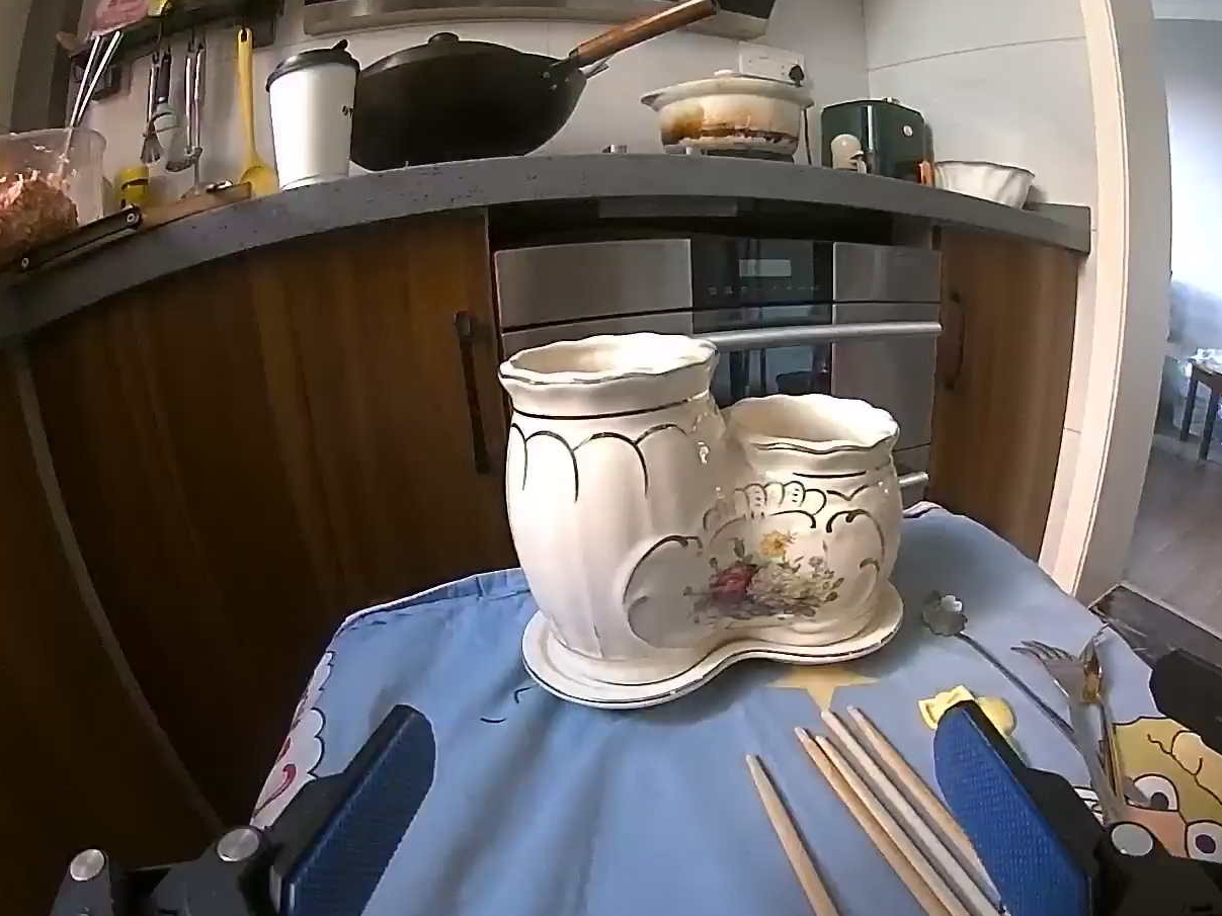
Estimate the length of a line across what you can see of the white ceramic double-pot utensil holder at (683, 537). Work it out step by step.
True size: about 16.1 cm
Edges: (511, 527), (900, 506)
Size in pixels = sqrt((900 - 511)^2 + (527 - 506)^2) = 390 px
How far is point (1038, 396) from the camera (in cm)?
97.1
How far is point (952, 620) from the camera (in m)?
0.316
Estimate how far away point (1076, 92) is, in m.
0.742
